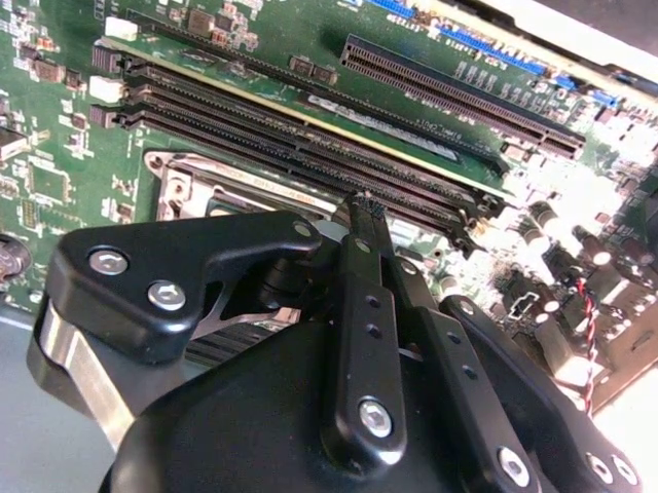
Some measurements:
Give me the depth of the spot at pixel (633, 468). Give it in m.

The spot at pixel (633, 468) lies at roughly 0.084 m from the camera.

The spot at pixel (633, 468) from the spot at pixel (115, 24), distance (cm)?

The spot at pixel (115, 24) lies at a distance from the spot at pixel (633, 468) of about 17.7 cm.

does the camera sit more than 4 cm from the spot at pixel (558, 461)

yep

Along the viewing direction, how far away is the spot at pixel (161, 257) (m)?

The camera is separated from the spot at pixel (161, 257) by 0.081 m.

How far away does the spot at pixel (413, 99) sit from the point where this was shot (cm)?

Relative to the camera, the spot at pixel (413, 99) sits at a depth of 14.6 cm.

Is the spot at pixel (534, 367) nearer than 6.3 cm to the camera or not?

nope

